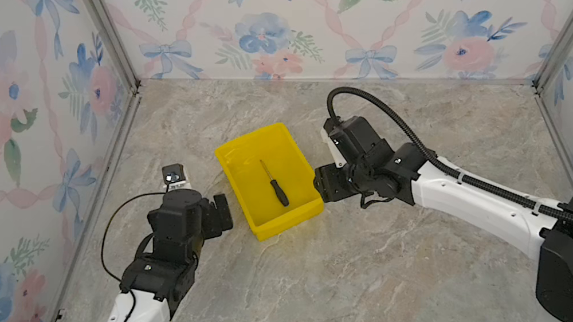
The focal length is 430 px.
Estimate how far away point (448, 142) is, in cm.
109.9
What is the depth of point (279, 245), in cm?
92.3
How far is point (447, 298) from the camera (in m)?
0.856
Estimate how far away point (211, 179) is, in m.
1.027
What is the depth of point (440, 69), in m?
1.232
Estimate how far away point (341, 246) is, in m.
0.922
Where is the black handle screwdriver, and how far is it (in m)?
(282, 196), 0.977 m
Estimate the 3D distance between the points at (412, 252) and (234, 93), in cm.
63.3
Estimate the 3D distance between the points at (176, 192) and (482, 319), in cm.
62.7
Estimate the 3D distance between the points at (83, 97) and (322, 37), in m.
0.610
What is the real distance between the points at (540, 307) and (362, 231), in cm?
44.0
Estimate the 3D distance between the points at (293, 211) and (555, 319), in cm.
51.7
